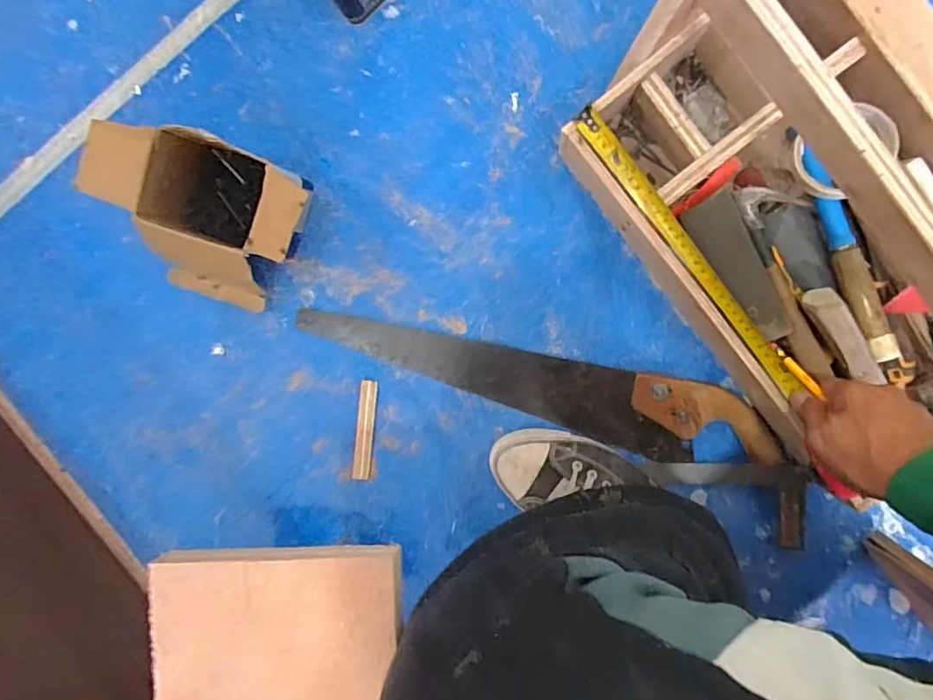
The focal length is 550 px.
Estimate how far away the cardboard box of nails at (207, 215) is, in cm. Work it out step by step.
Opposite edges: (81, 155), (289, 253)
Actual span ≈ 24.2 cm
Apparent span = √((289 - 81)² + (253 - 155)²) = 230 px
Depth = focal length · actual span / apparent span = 550 · 24.2 / 230 = 57.9 cm
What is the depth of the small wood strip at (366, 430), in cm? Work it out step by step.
Opposite edges: (369, 380), (362, 480)
Actual span ≈ 12.1 cm
Apparent span = √((369 - 362)² + (480 - 380)²) = 100 px
Depth = focal length · actual span / apparent span = 550 · 12.1 / 100 = 66.5 cm
